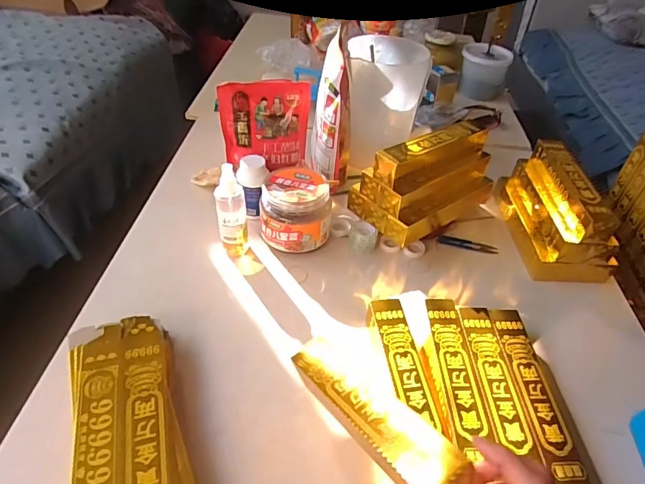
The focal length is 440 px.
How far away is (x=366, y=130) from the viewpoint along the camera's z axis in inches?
32.43

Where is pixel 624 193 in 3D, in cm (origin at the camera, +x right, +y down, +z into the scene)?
(57.7, -9.3, 80.0)

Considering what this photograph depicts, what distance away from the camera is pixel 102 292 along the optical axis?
631 mm

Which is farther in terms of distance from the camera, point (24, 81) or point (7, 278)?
point (24, 81)

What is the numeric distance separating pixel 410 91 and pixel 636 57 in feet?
4.933

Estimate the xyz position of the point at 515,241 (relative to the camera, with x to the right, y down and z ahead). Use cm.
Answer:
(34.0, -0.1, 75.0)

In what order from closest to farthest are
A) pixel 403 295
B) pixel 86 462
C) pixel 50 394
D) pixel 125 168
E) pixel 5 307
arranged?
1. pixel 86 462
2. pixel 50 394
3. pixel 403 295
4. pixel 5 307
5. pixel 125 168

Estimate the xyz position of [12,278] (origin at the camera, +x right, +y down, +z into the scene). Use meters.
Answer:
(-0.714, 0.084, 1.065)

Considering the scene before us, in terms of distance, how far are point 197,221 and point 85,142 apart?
2.408ft

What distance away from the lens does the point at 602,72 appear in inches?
64.79

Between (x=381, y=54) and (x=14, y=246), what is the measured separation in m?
0.930

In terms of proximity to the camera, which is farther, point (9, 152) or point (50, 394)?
point (9, 152)

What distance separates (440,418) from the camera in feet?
1.562

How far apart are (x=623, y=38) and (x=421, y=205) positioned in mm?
1837

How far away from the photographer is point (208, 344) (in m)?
0.583

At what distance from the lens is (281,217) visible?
681mm

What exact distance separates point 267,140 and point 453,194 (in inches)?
13.00

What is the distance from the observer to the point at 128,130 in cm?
143.4

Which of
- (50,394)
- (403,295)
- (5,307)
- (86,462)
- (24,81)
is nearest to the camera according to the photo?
(86,462)

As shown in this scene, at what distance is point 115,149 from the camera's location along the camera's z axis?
138.1 centimetres

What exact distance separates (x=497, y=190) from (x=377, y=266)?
0.325 metres

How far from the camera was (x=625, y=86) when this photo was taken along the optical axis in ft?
5.033

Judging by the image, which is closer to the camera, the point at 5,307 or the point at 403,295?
the point at 403,295
